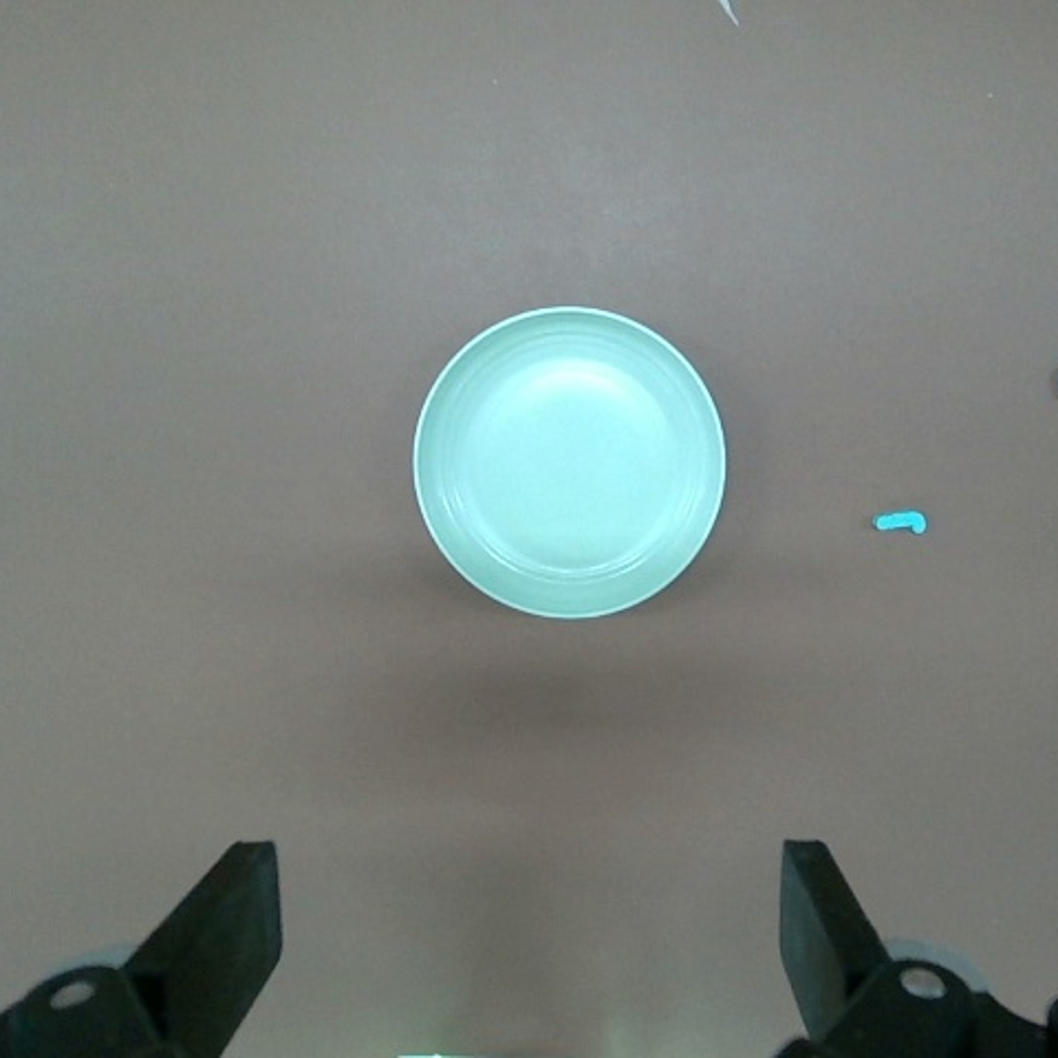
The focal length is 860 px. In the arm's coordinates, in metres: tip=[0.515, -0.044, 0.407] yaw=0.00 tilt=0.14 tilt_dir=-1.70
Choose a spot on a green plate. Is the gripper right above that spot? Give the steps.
Green plate: at (567, 446)
Where the gripper would land: (581, 493)
Error right in the image ≈ -0.009 m
Error up in the image ≈ 0.031 m
Image right, in the arm's axes = (cos(yaw), sin(yaw)) = (cos(0.00), sin(0.00)) = (1.000, 0.000)
Image up, in the arm's axes = (-sin(yaw), cos(yaw)) = (0.000, 1.000)
Move = error right * image right + error up * image up = -0.009 * (1.000, 0.000) + 0.031 * (0.000, 1.000) = (-0.009, 0.031) m
Goal = tip + move = (0.515, -0.044) + (-0.009, 0.031) = (0.506, -0.013) m
Distance to move = sqrt((-0.009)^2 + 0.031^2) = 0.032 m
Lined up (within 0.02 m)? 0.032 >= 0.02, so no
